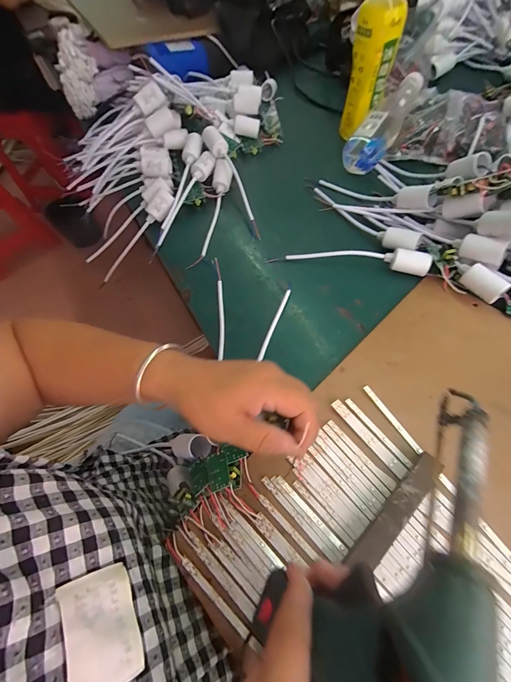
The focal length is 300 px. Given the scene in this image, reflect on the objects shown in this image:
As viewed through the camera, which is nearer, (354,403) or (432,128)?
(354,403)

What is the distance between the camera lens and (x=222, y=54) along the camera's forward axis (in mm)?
661

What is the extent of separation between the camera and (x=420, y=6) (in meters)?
0.561

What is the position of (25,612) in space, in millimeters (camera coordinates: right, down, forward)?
(-122, 144, 157)

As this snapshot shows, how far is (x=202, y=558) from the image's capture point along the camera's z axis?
263mm

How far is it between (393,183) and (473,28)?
444 millimetres

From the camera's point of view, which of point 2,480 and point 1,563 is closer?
point 1,563

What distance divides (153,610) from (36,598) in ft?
0.246

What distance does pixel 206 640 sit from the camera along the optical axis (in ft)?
0.820

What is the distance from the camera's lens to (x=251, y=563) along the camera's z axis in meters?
0.256

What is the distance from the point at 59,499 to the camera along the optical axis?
204 millimetres

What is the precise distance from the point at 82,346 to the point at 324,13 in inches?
41.84

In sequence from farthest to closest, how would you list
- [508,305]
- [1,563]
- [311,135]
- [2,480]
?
[311,135] > [508,305] > [2,480] > [1,563]

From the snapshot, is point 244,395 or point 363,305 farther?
point 363,305

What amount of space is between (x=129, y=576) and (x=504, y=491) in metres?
0.320

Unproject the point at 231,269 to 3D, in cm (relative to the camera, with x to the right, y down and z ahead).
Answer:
(-3.4, -10.0, 41.3)

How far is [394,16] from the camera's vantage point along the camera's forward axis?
1.279 ft

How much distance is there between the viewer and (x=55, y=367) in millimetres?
266

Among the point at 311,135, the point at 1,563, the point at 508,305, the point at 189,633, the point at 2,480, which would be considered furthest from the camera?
the point at 311,135

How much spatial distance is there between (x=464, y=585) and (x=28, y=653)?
0.710 feet

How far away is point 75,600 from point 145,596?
0.046 m

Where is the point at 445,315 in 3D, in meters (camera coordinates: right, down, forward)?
(0.227, -0.030, 0.355)

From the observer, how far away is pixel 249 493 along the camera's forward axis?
0.283 m
